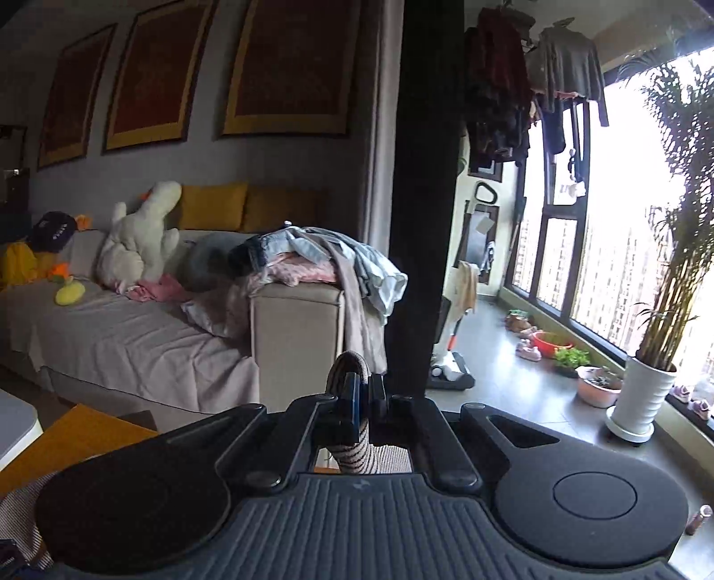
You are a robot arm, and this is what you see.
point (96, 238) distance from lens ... 5 feet
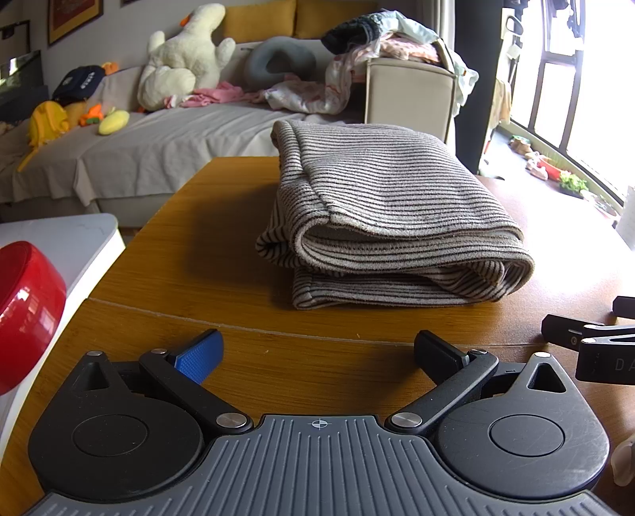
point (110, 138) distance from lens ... 3 feet
